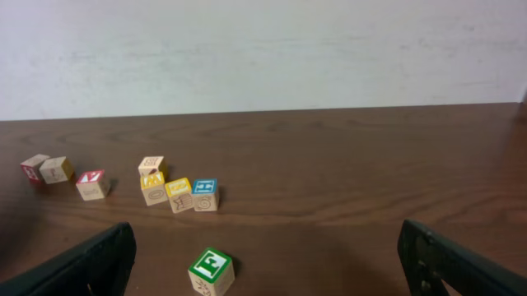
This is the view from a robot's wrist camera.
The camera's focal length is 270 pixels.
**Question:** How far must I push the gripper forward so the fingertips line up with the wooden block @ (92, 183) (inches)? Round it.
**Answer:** 9 in.

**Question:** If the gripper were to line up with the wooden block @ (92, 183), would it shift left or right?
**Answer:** Left.

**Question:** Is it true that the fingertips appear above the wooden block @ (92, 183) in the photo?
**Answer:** No.

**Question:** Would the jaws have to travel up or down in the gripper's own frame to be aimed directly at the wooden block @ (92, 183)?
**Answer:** Down.

